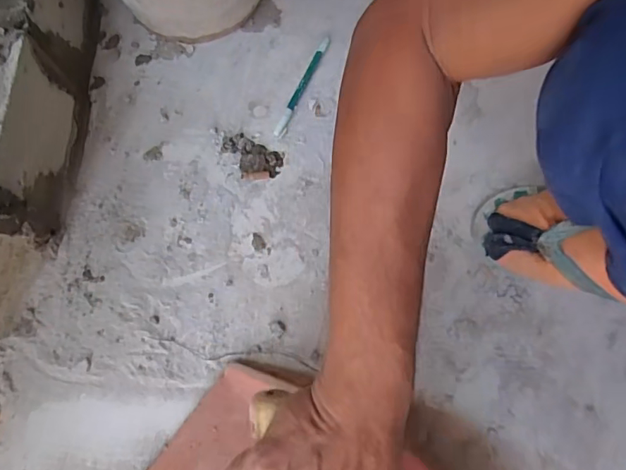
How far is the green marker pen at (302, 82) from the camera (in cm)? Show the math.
Opposite edges: (326, 37), (275, 139)
Real span across the view ~ 14.2 cm
Span in pixels = sqrt((326 - 275)**2 + (139 - 37)**2) = 114 px
Focal length ~ 500 px
Depth = focal length * real span / span in pixels = 500 * 14.2 / 114 = 62.3 cm
